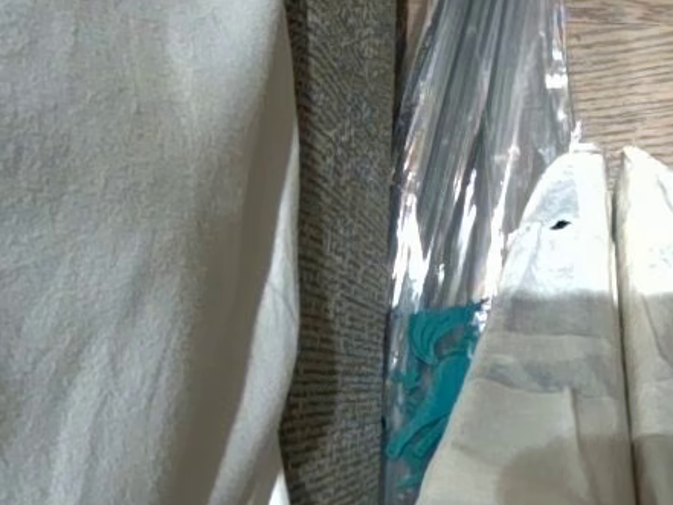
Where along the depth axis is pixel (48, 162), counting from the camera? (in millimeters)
171mm.
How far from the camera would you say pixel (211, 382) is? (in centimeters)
23.2cm.
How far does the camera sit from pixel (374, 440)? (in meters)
0.475m.
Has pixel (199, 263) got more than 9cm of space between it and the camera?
Yes.
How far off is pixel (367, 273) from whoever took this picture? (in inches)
17.8in.
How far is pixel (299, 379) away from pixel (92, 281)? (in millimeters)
160mm.
